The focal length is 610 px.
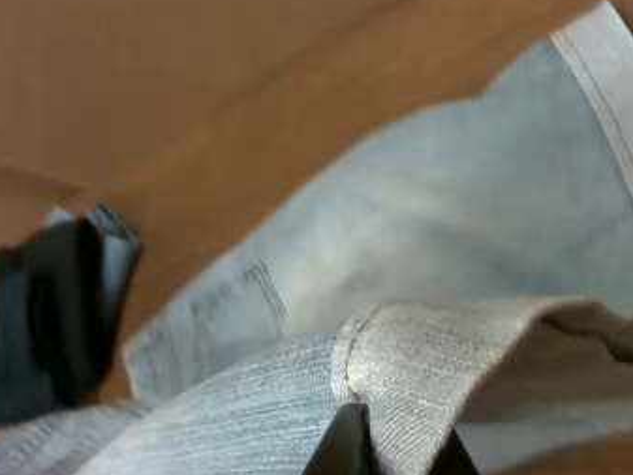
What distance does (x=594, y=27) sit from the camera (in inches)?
11.55

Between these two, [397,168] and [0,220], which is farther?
[0,220]

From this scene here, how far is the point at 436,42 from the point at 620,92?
169mm

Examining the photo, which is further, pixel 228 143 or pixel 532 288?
pixel 228 143

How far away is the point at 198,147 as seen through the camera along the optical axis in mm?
692

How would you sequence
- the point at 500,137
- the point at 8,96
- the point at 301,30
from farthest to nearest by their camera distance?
the point at 8,96
the point at 301,30
the point at 500,137

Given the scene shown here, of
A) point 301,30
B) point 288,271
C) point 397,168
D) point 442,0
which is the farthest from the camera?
point 301,30

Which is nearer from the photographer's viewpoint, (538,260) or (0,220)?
(538,260)

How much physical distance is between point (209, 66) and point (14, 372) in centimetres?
39.8

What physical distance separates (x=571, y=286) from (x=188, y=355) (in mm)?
377

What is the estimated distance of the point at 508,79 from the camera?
31.8 centimetres

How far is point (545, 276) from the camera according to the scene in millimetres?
289

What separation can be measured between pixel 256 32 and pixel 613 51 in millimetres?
335

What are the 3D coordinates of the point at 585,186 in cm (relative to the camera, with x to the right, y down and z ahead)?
(13.2, -2.5, 28.5)

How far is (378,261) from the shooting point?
1.251 feet

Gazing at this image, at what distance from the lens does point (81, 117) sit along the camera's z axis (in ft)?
2.42

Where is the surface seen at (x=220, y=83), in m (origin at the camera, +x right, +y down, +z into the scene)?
(-0.095, -0.156, 0.629)

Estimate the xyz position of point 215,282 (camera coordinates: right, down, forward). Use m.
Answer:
(-0.088, 0.040, 0.557)

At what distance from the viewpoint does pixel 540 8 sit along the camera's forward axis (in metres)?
0.35

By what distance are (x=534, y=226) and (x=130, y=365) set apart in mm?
461

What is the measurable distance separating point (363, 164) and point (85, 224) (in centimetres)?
44.7

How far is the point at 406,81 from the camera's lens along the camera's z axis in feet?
1.43

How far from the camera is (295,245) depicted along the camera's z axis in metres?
0.47
